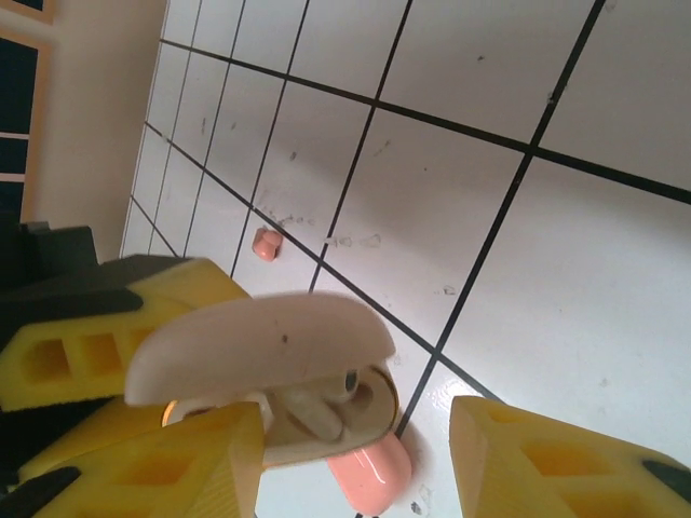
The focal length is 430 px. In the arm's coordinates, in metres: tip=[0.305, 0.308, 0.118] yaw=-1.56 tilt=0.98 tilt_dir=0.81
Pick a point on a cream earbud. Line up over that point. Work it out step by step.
Cream earbud: at (316, 410)
Where the gripper would land: (354, 420)
Offset right in the picture ≈ -0.003 m
Offset up in the picture ≈ 0.002 m
Picture right, in the arm's axes = (cos(yaw), sin(yaw)) = (cos(-1.56), sin(-1.56)) = (0.011, -1.000)
Picture up, in the arm's axes = (-sin(yaw), cos(yaw)) = (1.000, 0.011)
Move = offset right × picture right + offset up × picture up = -0.003 × (0.011, -1.000) + 0.002 × (1.000, 0.011) = (0.002, 0.003) m
Goal = tip + move = (0.305, 0.308) + (0.002, 0.003) = (0.307, 0.311) m
Distance to move = √(0.002² + 0.003²) = 0.004 m
Lined up before moving (within 0.02 m)? 0.004 < 0.02, so yes
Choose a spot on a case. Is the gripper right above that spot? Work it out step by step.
Case: at (259, 345)
Where the gripper would land: (354, 420)
Offset right in the picture ≈ 0.004 m
Offset up in the picture ≈ 0.017 m
Picture right, in the arm's axes = (cos(yaw), sin(yaw)) = (cos(-1.56), sin(-1.56)) = (0.011, -1.000)
Picture up, in the arm's axes = (-sin(yaw), cos(yaw)) = (1.000, 0.011)
Move = offset right × picture right + offset up × picture up = 0.004 × (0.011, -1.000) + 0.017 × (1.000, 0.011) = (0.017, -0.004) m
Goal = tip + move = (0.305, 0.308) + (0.017, -0.004) = (0.322, 0.304) m
Distance to move = √(0.017² + (-0.004)²) = 0.017 m
Lined up (within 0.02 m)? 0.017 < 0.02, so yes
